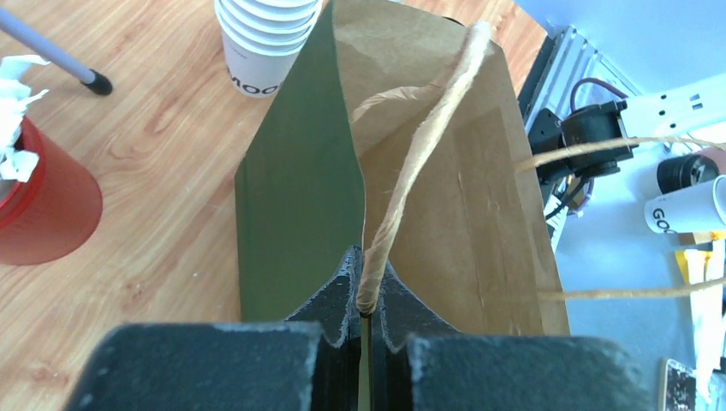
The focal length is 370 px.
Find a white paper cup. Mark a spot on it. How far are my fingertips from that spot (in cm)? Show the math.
Where the fingertips would meet: at (366, 252), depth ~ 14.9 cm
White paper cup: at (684, 211), depth ~ 59.4 cm
Ahead = object depth - fingertip depth = 59.4 - 14.9 = 44.5 cm
Right of the fingertips ~ 51.3 cm
Down from the fingertips ~ -1.3 cm
Distance = sqrt(ahead**2 + right**2 + down**2) = sqrt(44.5**2 + 51.3**2 + (-1.3)**2) = 67.9 cm
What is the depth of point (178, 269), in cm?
36.9
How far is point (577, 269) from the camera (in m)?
0.568
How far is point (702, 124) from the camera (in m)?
0.390
